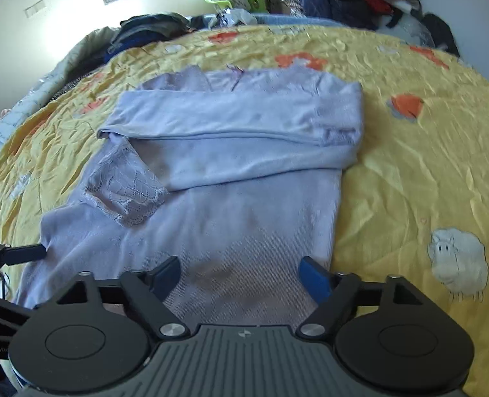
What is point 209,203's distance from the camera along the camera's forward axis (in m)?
0.195

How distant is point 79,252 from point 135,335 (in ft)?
0.583

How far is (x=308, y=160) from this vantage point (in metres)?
0.201

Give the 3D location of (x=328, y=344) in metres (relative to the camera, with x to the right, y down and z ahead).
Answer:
(0.022, 0.038, 0.051)

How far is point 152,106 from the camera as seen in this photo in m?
0.316

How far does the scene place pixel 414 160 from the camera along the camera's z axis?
19.9 centimetres

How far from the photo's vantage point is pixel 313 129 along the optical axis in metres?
0.220

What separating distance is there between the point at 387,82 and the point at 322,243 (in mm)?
324

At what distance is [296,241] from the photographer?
0.536 feet

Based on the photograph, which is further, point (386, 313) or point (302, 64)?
point (302, 64)

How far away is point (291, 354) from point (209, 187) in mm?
171

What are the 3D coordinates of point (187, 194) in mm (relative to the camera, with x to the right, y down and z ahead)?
(-49, -4, 204)

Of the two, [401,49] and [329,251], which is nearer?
[329,251]

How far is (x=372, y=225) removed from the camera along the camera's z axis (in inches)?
6.47

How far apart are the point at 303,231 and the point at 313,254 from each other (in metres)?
0.019

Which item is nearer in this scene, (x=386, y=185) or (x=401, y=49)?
(x=386, y=185)

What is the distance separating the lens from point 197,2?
1.727 metres
